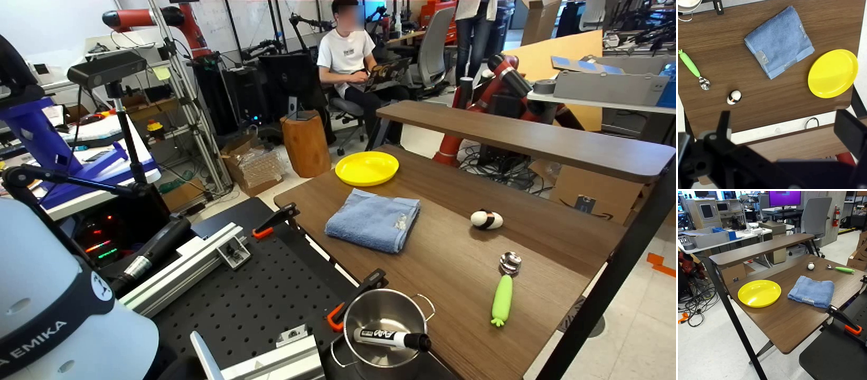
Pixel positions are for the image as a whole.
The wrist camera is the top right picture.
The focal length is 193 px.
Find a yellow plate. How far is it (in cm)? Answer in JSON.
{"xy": [833, 73], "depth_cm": 67.0}
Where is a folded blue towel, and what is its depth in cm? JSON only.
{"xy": [780, 42], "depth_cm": 56.7}
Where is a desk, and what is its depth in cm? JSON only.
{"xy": [724, 57], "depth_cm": 59.7}
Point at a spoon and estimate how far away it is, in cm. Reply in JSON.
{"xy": [689, 64], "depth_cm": 56.1}
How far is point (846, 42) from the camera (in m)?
0.63
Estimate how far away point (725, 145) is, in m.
0.10
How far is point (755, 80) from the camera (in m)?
0.65
